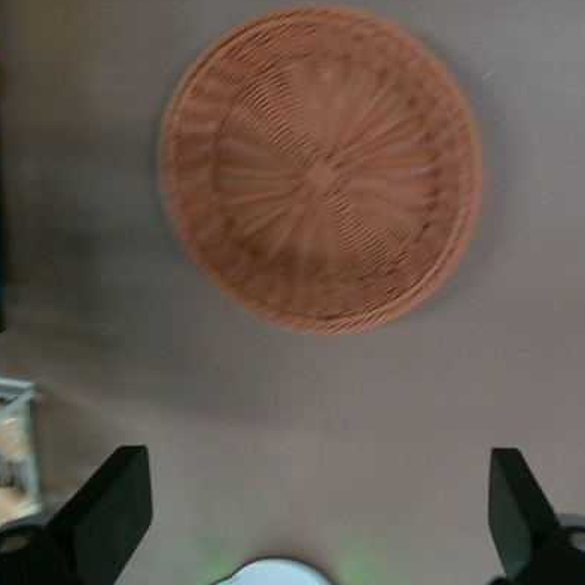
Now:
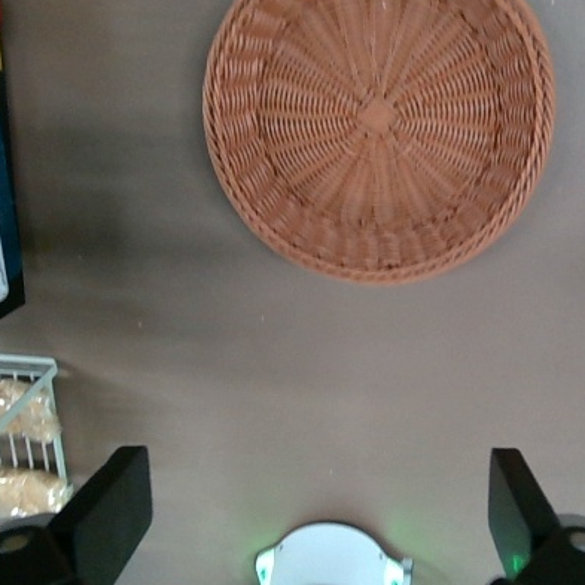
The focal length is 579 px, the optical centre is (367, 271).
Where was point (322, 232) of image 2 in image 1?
[270, 281]
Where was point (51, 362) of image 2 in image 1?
[28, 386]
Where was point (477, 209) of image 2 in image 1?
[413, 265]
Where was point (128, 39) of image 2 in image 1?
[102, 98]
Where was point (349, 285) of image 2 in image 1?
[299, 330]
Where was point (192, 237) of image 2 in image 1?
[156, 278]
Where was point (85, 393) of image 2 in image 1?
[58, 417]
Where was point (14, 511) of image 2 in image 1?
out of view
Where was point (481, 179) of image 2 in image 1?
[419, 237]
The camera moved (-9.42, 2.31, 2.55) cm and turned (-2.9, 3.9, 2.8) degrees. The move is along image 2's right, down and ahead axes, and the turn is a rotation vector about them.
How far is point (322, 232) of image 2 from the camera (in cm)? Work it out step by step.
In image 1: (270, 281)
Lens distortion: small
Corrected for the turn = (270, 281) rotated by (2.9, -3.9, -2.8) degrees = (229, 257)
Parallax in x = 229 - 322 = -93 px
Pixels from centre = 229 - 367 = -138 px
Depth = (focal length × move right - pixels from centre × move ahead) / parallax = (579 × (-9.42) - (-138) × 2.55) / (-93) = (-5454.18 - (-351.9)) / (-93) = -5102.28 / (-93) = 54.9 cm
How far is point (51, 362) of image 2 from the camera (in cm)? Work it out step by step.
In image 1: (28, 386)
Lens distortion: small
Corrected for the turn = (28, 386) rotated by (2.9, -3.9, -2.8) degrees = (-18, 378)
Parallax in x = -18 - 51 = -69 px
Pixels from centre = -18 - 367 = -385 px
Depth = (focal length × move right - pixels from centre × move ahead) / parallax = (579 × (-9.42) - (-385) × 2.55) / (-69) = (-5454.18 - (-981.75)) / (-69) = -4472.43 / (-69) = 64.8 cm
